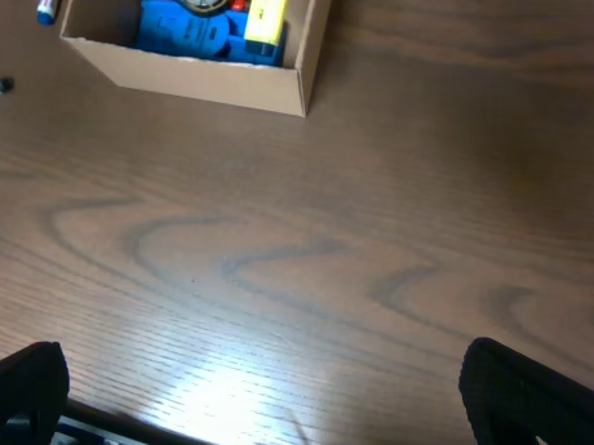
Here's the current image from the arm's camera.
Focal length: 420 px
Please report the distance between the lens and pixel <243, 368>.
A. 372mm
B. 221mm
A.
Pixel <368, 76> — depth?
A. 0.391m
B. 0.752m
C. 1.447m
A.
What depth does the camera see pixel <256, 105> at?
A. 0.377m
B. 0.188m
A.
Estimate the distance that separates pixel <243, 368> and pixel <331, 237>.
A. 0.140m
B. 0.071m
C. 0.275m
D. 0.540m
A.
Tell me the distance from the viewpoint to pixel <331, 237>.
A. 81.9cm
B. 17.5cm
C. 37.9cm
C.
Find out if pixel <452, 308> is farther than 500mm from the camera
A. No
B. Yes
A.
